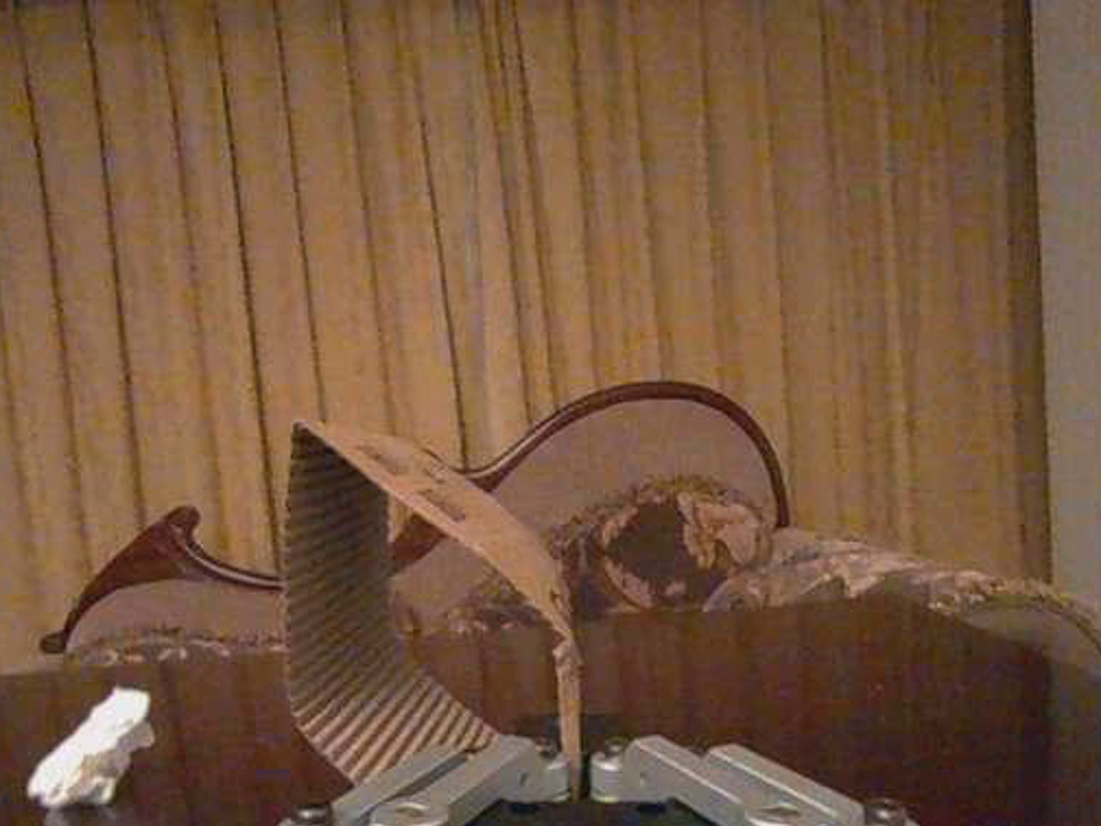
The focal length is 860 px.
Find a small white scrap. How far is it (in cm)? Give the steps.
Position in the image: (92, 746)
Edges: (74, 730), (122, 778)
Size in the image = √((122 - 74)² + (778 - 730)²) = 68 px
True size ≈ 3.6 cm
Depth = focal length · true size / size in the image = 860 · 3.6 / 68 = 45.5 cm
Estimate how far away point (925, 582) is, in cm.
121.8
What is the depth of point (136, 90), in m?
2.327
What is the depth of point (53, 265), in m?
2.361
